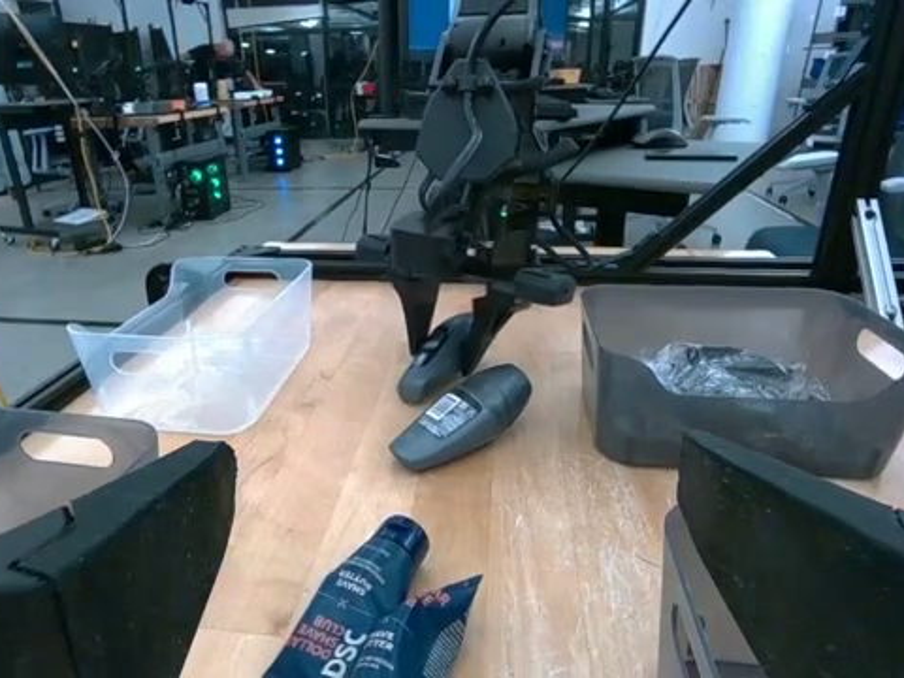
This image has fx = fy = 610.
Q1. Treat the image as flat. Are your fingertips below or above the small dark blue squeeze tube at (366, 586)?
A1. above

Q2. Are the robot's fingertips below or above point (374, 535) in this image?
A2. above

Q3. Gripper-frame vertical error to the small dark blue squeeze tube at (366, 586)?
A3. 14.6 cm down

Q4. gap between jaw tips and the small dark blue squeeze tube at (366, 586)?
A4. 19.8 cm

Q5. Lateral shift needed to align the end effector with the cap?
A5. 1.0 cm to the left

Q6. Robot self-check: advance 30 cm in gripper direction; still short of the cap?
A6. no

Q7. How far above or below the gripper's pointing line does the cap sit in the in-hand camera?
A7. 14.1 cm down

